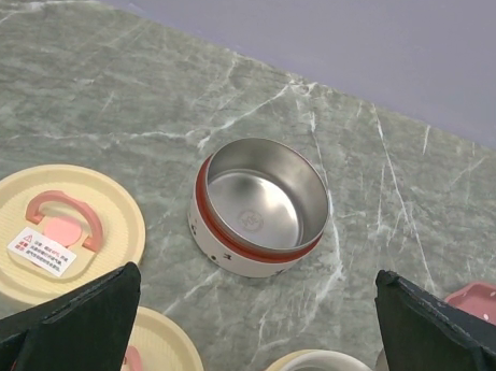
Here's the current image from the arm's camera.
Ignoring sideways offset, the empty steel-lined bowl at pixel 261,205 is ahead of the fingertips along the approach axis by 19 centimetres.
